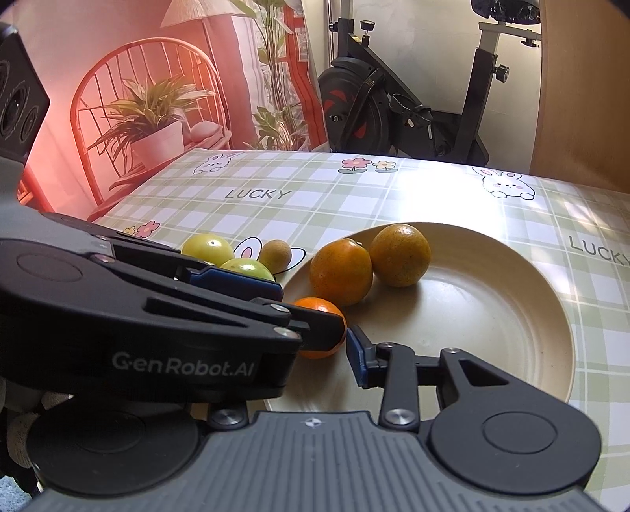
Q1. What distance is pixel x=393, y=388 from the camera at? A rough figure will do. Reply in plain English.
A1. The camera sees pixel x=393, y=388 at a depth of 7 centimeters.

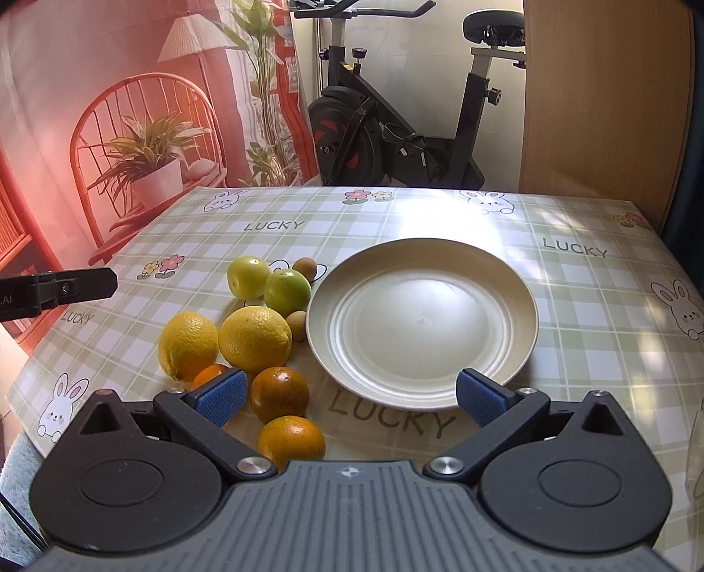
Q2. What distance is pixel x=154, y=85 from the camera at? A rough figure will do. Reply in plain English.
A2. The camera sees pixel x=154, y=85 at a depth of 55 centimeters.

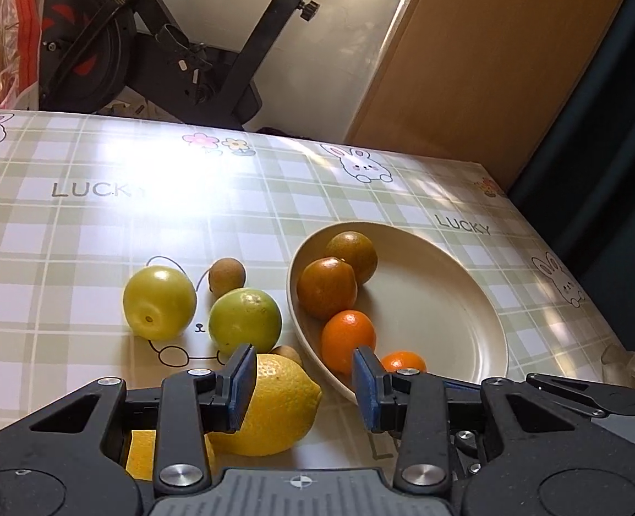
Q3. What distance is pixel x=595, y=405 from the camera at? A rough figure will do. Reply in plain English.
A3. The camera sees pixel x=595, y=405 at a depth of 18 centimeters.

